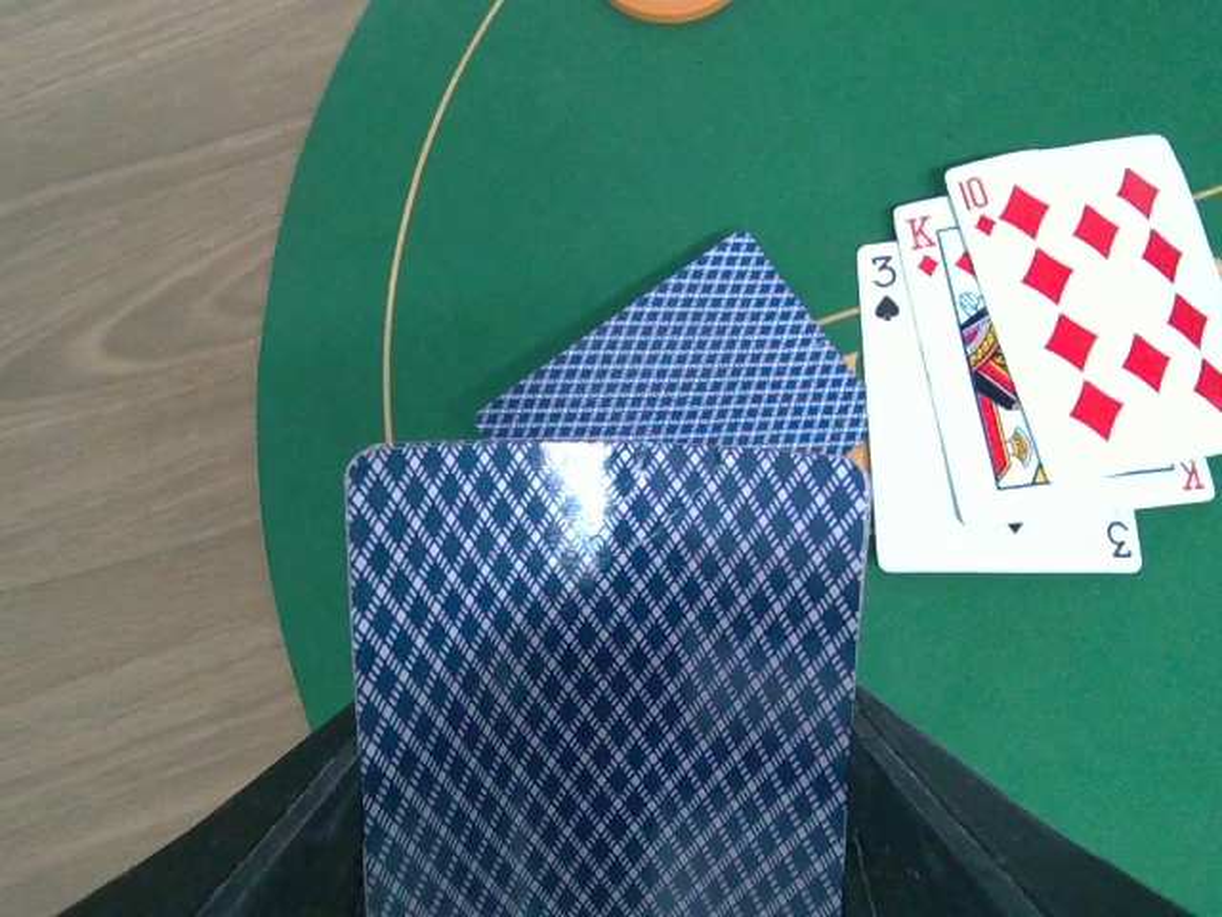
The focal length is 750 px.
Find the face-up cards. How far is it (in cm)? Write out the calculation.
Location: (1032, 365)
Edge pixels: (1055, 150), (1160, 465)
Size in the image = √((1160 - 1055)² + (465 - 150)²) = 332 px
Real size ≈ 8.3 cm
Depth = focal length · real size / size in the image = 750 · 8.3 / 332 = 18.8 cm
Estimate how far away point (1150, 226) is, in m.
0.19
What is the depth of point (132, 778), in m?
0.19
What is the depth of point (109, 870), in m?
0.18
